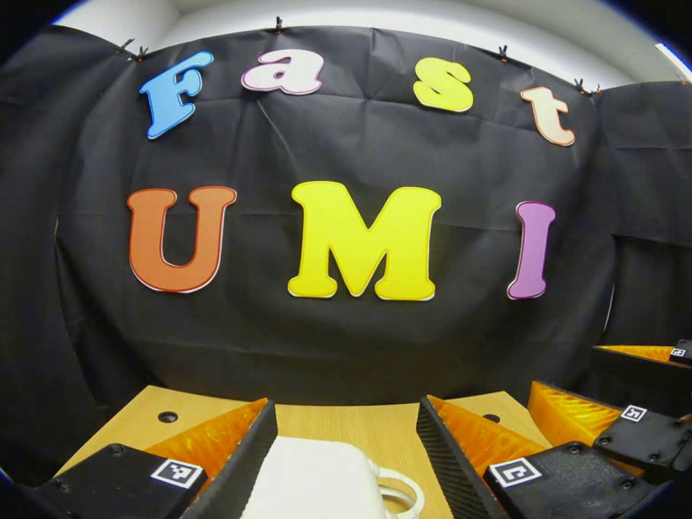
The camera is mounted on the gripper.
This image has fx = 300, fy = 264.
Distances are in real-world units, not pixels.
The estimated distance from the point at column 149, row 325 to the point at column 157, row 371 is 15 centimetres.
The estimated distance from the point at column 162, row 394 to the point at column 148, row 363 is 10 centimetres.
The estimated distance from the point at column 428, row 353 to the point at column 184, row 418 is 63 centimetres.
